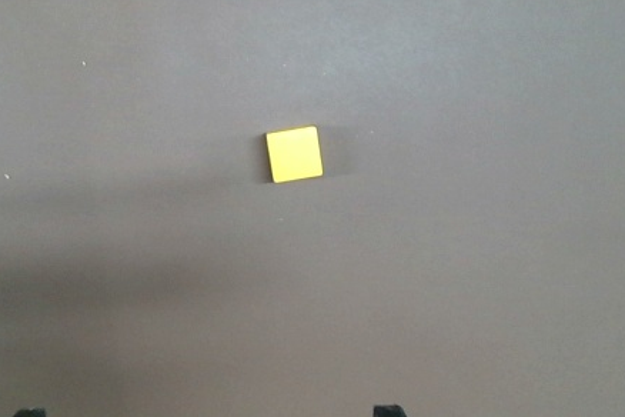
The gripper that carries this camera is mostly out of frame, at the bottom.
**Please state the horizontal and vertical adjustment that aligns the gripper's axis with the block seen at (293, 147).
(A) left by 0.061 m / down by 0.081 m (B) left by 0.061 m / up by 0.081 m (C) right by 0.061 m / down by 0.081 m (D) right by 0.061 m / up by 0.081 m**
(D) right by 0.061 m / up by 0.081 m

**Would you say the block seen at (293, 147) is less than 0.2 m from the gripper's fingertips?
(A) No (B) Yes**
(A) No

